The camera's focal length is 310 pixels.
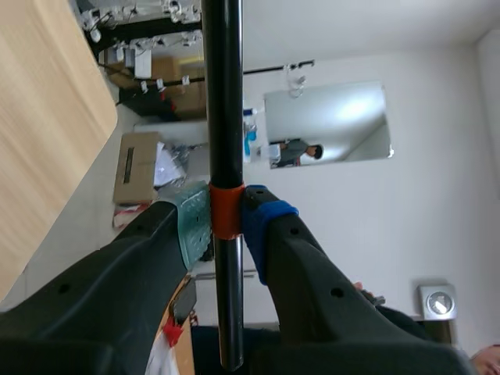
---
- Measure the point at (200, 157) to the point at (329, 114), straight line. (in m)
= 1.0
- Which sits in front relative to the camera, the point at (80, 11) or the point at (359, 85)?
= point at (80, 11)
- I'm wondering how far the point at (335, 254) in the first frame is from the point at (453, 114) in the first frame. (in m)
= 1.3
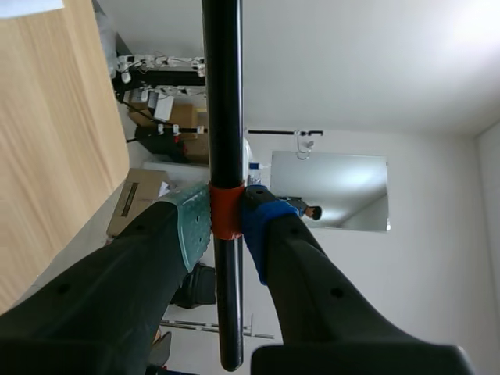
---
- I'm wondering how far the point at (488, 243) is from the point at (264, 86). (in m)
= 1.9
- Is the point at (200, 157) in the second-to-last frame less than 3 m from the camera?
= Yes.
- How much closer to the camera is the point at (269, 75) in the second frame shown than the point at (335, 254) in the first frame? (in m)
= 0.3
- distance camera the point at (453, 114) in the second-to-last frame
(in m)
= 2.2
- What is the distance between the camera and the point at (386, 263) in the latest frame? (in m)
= 2.1
